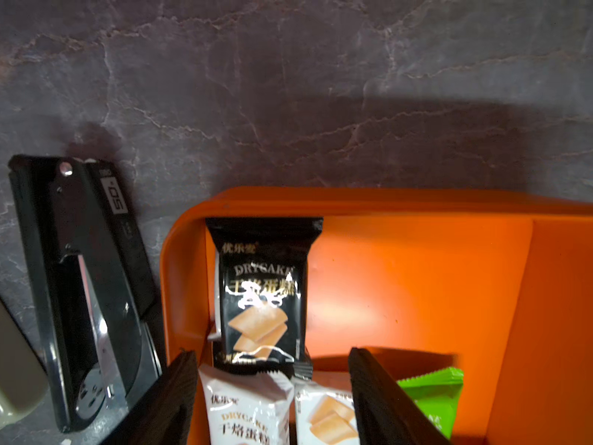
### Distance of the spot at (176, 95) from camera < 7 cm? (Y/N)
N

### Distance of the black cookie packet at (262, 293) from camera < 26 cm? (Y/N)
Y

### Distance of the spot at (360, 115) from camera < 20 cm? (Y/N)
Y

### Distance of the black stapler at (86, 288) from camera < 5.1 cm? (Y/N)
N

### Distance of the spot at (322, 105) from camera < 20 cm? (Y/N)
Y

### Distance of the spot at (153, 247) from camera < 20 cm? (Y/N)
Y

